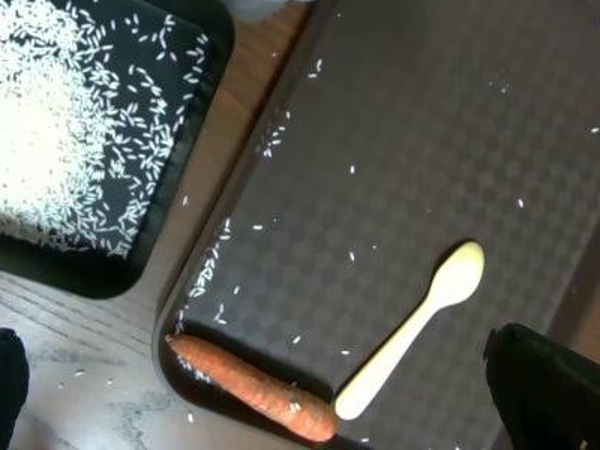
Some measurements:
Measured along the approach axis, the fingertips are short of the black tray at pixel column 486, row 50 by 29.6 centimeters.
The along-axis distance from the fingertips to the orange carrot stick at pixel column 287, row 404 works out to 15.5 centimeters.
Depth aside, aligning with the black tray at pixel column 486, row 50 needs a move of 17.4 centimeters right and 0.1 centimeters up.
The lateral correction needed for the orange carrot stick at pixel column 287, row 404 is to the right.
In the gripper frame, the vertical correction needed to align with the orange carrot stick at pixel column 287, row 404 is 20.5 centimeters down.
